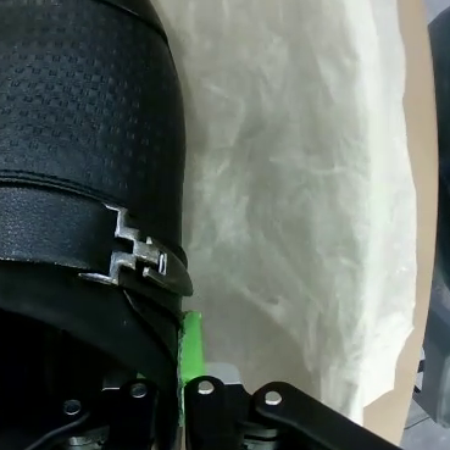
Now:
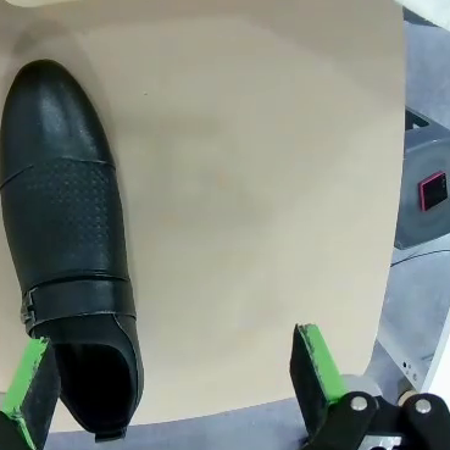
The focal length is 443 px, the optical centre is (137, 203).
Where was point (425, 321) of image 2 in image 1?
out of view
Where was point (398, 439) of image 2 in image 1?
on the gripper
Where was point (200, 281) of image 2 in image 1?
out of view
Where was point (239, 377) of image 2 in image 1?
out of view
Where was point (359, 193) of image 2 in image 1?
out of view
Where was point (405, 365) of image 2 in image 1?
out of view
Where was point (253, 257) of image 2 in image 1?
out of view
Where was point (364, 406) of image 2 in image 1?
on the gripper
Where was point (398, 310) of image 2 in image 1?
out of view
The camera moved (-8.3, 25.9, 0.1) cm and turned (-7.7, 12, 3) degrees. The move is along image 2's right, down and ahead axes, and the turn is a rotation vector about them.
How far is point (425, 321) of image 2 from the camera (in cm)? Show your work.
Same point in image 1: out of view, so can't triangulate
Depth by eye ≈ 154.0 cm
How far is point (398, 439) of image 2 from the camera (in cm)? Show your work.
Same point in image 1: it moves with the camera, so can't triangulate
Depth by eye ≈ 7.8 cm
